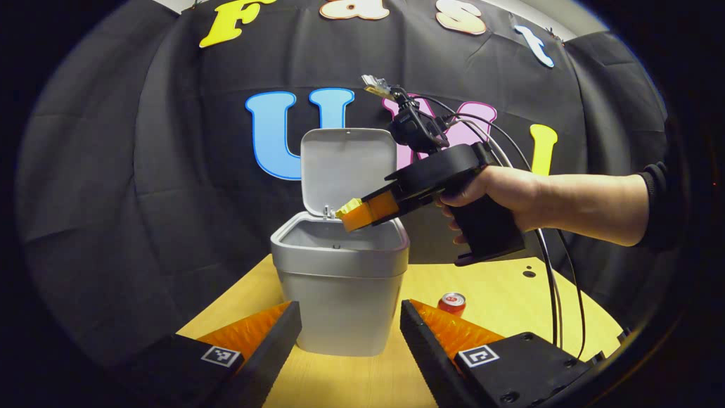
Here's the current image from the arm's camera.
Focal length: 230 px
Prompt: Point to a red pop can.
Response: x=453, y=303

Prompt: Depth reading at the grey bin?
Response: 12.0 inches

Prompt: Is point x=285, y=281 or is point x=251, y=307 the farther one from the camera?
Response: Point x=251, y=307

Prompt: Point to the wooden desk.
Response: x=519, y=295

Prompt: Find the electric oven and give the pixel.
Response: No electric oven visible

